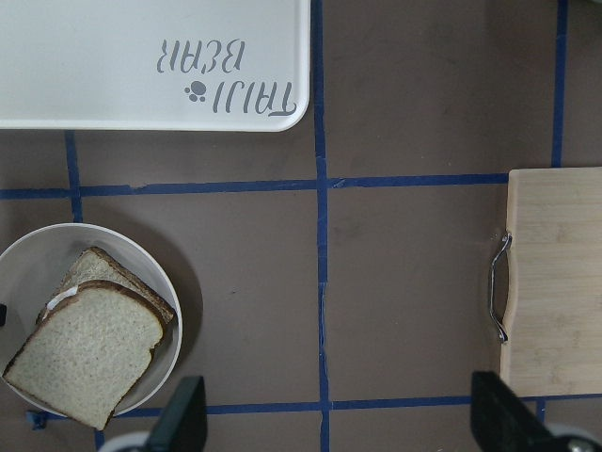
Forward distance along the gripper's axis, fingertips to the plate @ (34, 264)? 27.4 centimeters forward.
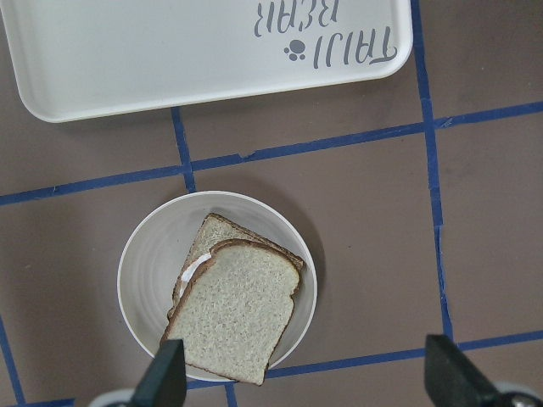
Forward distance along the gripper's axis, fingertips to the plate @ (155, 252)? 24.7 centimeters forward.
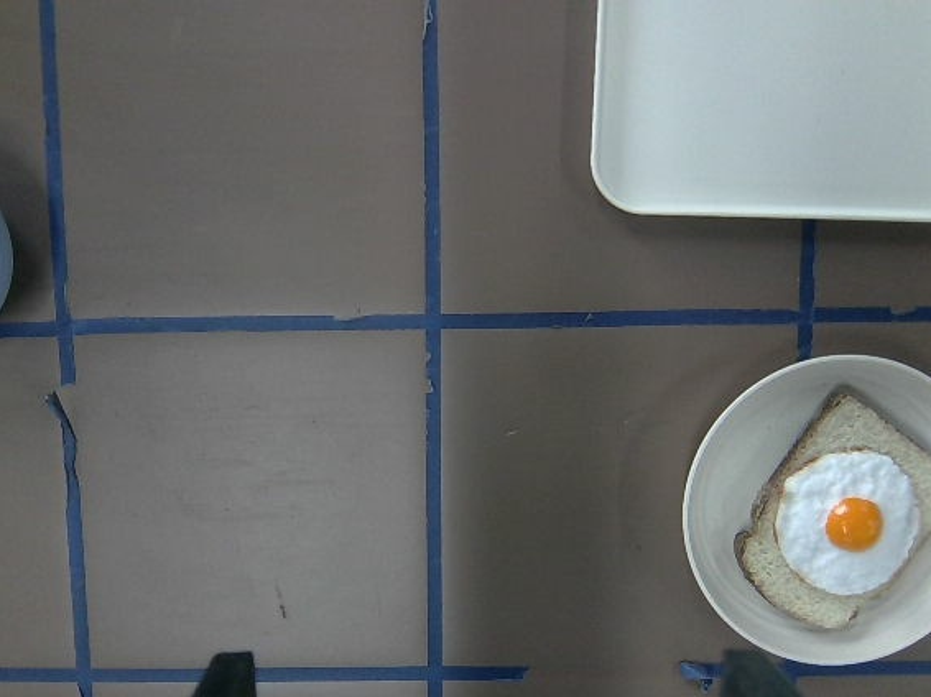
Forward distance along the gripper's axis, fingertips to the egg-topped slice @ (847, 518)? 30.8 centimeters forward.
